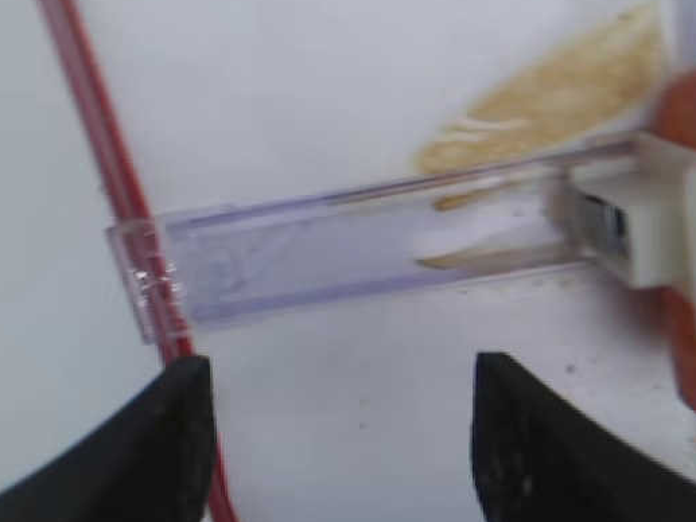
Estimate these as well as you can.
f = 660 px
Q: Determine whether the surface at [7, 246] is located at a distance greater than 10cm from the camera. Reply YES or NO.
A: YES.
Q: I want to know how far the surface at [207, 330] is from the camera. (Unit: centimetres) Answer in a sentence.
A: The depth at the surface at [207, 330] is 21.1cm.
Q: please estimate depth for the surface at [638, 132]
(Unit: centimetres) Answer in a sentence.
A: In camera coordinates, the surface at [638, 132] has a depth of 18.4cm.
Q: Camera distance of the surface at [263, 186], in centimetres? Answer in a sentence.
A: The depth at the surface at [263, 186] is 19.5cm.
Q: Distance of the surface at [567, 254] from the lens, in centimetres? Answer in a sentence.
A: The distance between the lens and the surface at [567, 254] is 19.8cm.
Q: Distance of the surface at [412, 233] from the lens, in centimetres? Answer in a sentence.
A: The range from the camera to the surface at [412, 233] is 19.8cm.
